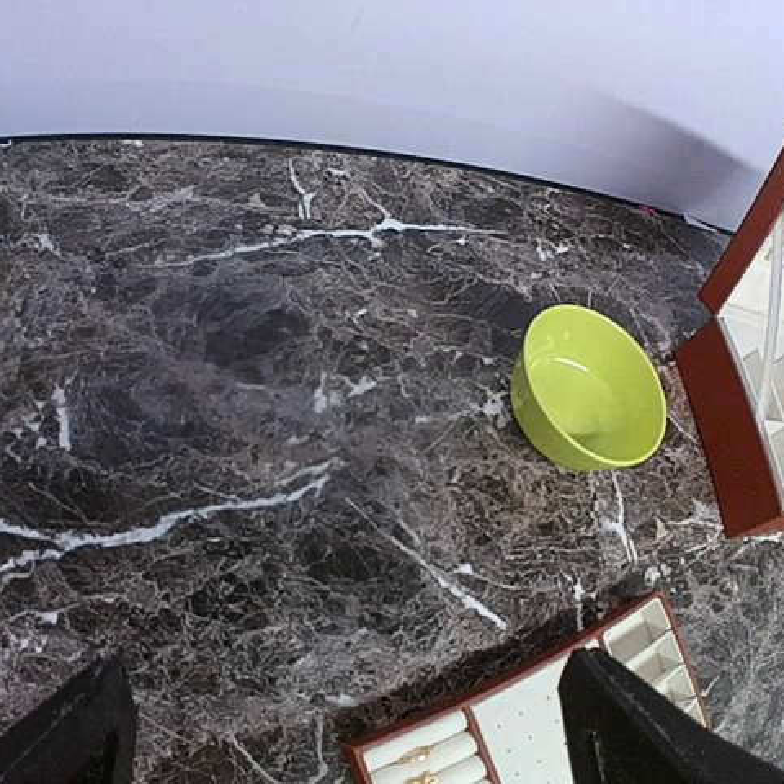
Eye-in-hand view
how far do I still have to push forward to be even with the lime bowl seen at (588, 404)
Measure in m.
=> 0.267
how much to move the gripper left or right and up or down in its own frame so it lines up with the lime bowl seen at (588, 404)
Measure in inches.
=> right: 6.7 / down: 2.6
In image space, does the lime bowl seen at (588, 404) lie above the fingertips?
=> yes
